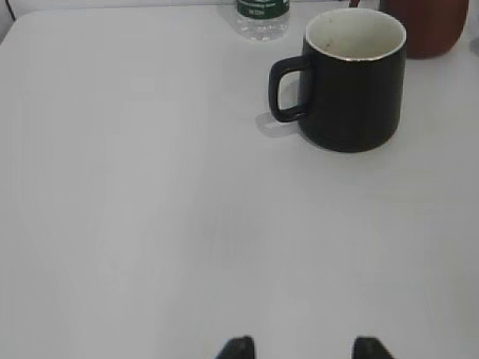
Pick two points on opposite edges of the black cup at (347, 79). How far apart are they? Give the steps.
Real size ~ 10.9 cm
Edges: (269, 72), (402, 84)
Apparent size = sqrt((402 - 269)**2 + (84 - 72)**2) = 134 px
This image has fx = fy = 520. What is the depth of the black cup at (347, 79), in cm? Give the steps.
Distance from the camera = focal length * real size / apparent size = 520 * 10.9 / 134 = 42.3 cm
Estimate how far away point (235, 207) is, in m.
0.40
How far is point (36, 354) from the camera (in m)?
0.32
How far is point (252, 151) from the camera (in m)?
0.44
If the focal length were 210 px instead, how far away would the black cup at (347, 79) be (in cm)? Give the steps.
Distance from the camera = focal length * real size / apparent size = 210 * 10.9 / 134 = 17.1 cm
